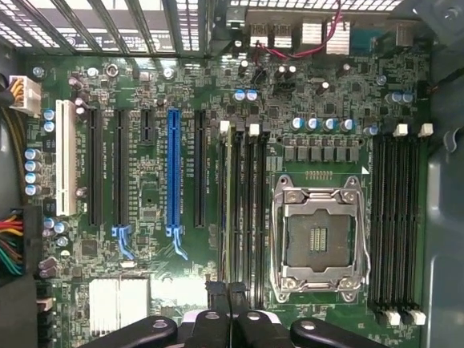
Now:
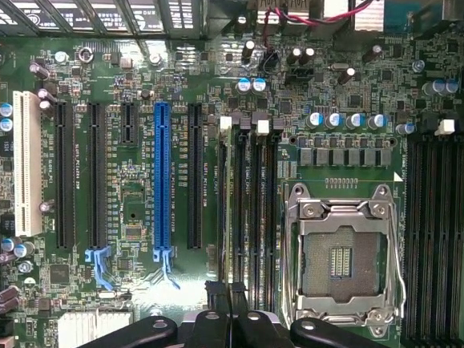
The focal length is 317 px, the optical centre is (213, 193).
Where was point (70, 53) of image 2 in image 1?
[99, 69]
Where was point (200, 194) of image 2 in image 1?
[204, 183]
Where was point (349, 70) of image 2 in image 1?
[324, 84]
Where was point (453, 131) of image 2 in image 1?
[407, 133]
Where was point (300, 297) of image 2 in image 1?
[284, 267]
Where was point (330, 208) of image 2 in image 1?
[309, 195]
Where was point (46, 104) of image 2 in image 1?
[82, 110]
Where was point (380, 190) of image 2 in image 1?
[350, 181]
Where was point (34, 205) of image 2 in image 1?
[70, 191]
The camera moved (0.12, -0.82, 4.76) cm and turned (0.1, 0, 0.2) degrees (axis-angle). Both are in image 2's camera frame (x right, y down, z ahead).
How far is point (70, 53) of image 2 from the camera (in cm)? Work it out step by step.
Match in image 1: (99, 69)
Lens distortion: small
Corrected for the turn = (99, 69) rotated by (-0.1, 0, -0.2) degrees = (99, 70)
Shift in x = 99 - 70 = 29 px
Pixels from centre = 99 - 213 = -114 px
Depth = (focal length * move right - pixels from centre * move ahead) / shift = (317 * 0.12 - (-114) * 4.76) / 29 = (38.04 - (-542.64)) / 29 = 580.68 / 29 = 20.0 cm
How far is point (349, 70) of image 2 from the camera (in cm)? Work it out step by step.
Match in image 1: (324, 84)
Lens distortion: small
Corrected for the turn = (324, 84) rotated by (-0.1, 0, -0.2) degrees = (324, 84)
Shift in x = 324 - 349 = -25 px
Pixels from centre = 324 - 213 = 111 px
Depth = (focal length * move right - pixels from centre * move ahead) / shift = (317 * 0.12 - 111 * 4.76) / (-25) = (38.04 - 528.36) / (-25) = -490.32 / (-25) = 19.6 cm
